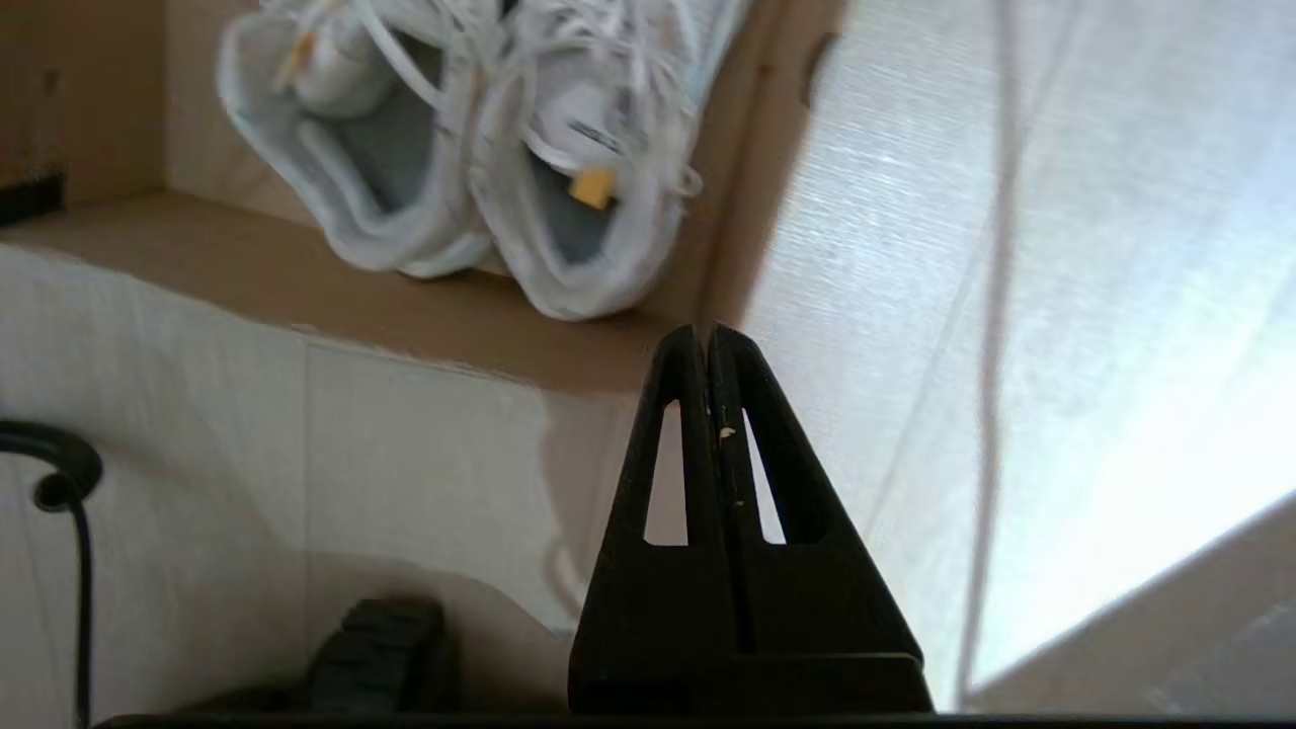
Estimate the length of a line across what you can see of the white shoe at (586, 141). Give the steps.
True span ≈ 8.6 cm
Edges: (481, 114), (693, 170)
Span in pixels = sqrt((693 - 481)^2 + (170 - 114)^2) = 219 px
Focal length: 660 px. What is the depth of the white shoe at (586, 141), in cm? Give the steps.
Depth = focal length * true span / span in pixels = 660 * 8.6 / 219 = 25.9 cm
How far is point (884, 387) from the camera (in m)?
0.432
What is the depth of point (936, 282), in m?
0.405
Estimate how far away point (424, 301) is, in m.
0.336
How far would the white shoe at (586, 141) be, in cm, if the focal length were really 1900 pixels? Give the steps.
Depth = focal length * true span / span in pixels = 1900 * 8.6 / 219 = 74.6 cm
